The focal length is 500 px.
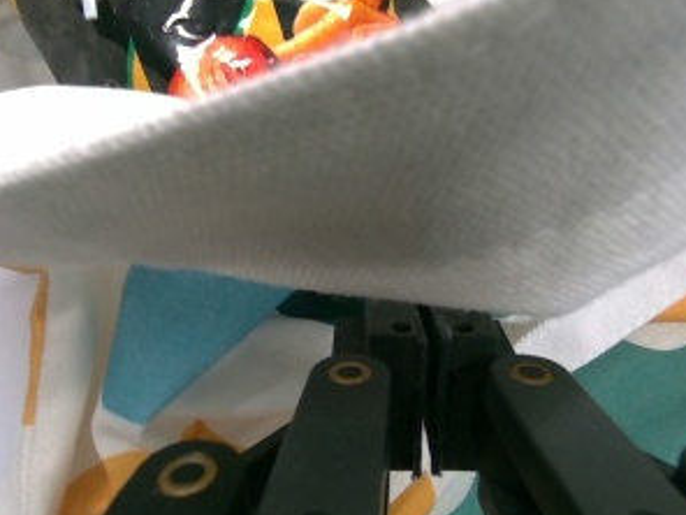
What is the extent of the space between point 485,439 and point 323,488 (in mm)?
34

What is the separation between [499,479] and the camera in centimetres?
7.0

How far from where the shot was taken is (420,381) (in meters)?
0.081

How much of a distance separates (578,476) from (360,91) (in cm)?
4.7

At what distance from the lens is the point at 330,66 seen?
5.2 centimetres

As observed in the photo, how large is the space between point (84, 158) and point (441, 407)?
6.2 cm

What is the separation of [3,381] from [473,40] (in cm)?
20.5

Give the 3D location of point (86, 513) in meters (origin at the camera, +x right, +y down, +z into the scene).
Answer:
(-0.070, 0.071, 0.139)

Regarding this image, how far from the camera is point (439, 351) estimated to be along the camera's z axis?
0.081 m

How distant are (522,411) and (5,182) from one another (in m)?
0.071

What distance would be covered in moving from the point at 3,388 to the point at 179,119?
0.179 m

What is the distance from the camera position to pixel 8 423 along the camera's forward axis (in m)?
0.177

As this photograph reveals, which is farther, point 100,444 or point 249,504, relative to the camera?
point 100,444

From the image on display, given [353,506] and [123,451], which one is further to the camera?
[123,451]

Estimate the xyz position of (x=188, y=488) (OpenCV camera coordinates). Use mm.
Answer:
(-17, 25, 54)

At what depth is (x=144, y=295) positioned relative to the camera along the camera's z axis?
0.141 m

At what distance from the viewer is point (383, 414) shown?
0.062m

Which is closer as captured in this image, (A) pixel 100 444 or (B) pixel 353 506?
(B) pixel 353 506

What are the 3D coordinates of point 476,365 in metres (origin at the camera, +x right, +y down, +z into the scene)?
(0.021, 0.017, 0.079)

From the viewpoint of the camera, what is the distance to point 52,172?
6.2 cm

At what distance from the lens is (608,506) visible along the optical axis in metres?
0.049
